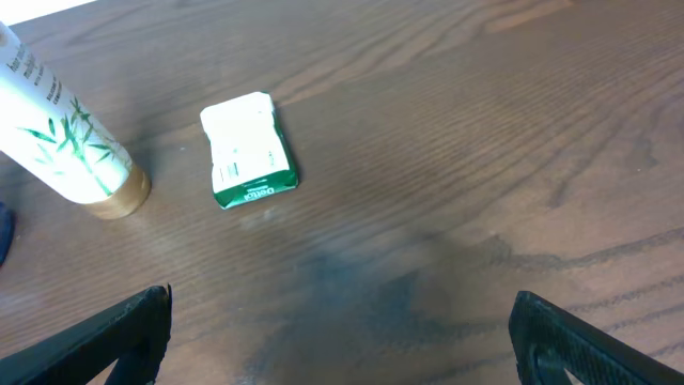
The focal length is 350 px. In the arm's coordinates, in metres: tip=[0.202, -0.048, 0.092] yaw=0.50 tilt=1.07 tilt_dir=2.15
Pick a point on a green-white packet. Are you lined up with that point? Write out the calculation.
Green-white packet: pixel (254, 174)
Where the gripper would land if it went straight down: (368, 378)
Error right in the image: about -0.069 m
Error up in the image: about 0.118 m
Image right, in the arm's axes = (cos(yaw), sin(yaw)) = (cos(0.50), sin(0.50)) = (0.878, 0.479)
Image up, in the arm's axes = (-sin(yaw), cos(yaw)) = (-0.479, 0.878)
Move = error right * image right + error up * image up = -0.069 * (0.878, 0.479) + 0.118 * (-0.479, 0.878) = (-0.117, 0.071) m
Goal = tip + move = (0.202, -0.048) + (-0.117, 0.071) = (0.085, 0.023) m
Distance to move = sqrt((-0.117)^2 + 0.071^2) = 0.137 m
Lined up (within 0.02 m)? 0.137 >= 0.02, so no
